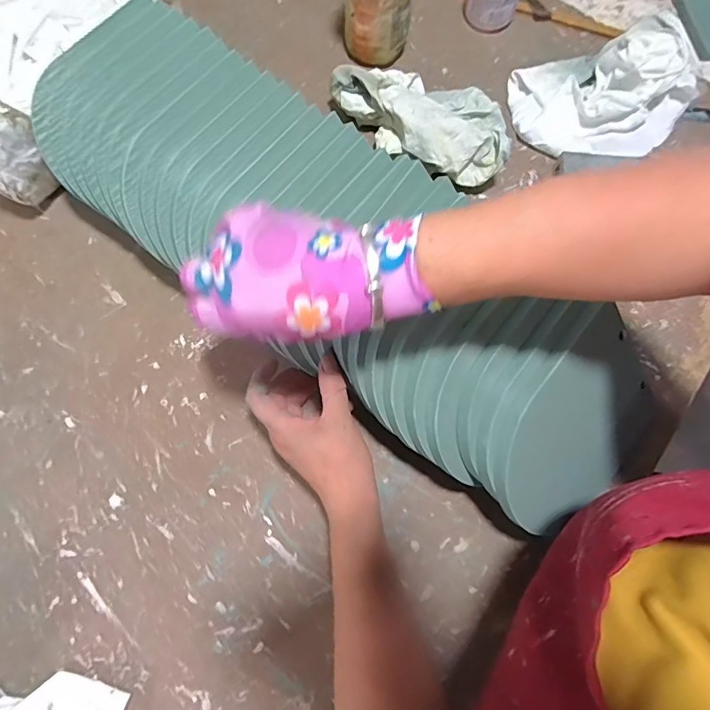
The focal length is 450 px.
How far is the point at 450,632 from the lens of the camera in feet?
1.231

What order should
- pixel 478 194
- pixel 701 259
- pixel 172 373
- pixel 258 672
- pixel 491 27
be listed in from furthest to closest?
pixel 491 27, pixel 478 194, pixel 172 373, pixel 258 672, pixel 701 259

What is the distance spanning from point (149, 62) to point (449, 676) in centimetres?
56.3

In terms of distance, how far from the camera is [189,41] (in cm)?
38.6

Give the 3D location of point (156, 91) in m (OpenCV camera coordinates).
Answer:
(-0.164, -0.218, 0.374)

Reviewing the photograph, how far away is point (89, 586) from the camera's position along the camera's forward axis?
0.377 m

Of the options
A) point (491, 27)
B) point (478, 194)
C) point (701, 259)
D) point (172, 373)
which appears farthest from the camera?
point (491, 27)

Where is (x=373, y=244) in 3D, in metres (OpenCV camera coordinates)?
(0.010, -0.061, 0.251)

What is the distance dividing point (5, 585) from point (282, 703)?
0.248m

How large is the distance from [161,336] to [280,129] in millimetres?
217

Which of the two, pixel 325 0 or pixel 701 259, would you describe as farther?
pixel 325 0

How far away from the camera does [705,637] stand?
19.6 centimetres

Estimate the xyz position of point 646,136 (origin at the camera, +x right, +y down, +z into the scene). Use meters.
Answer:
(0.334, -0.250, 0.517)

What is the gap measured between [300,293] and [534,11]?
0.548 meters

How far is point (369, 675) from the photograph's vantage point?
295mm

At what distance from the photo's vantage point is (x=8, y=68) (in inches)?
14.92

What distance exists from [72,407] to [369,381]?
281mm

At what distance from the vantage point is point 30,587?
375 mm

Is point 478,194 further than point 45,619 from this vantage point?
Yes

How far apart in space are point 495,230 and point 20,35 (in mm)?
443

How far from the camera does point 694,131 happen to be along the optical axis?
1.706 feet

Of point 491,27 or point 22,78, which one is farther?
point 491,27

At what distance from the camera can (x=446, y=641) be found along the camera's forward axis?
0.373 meters
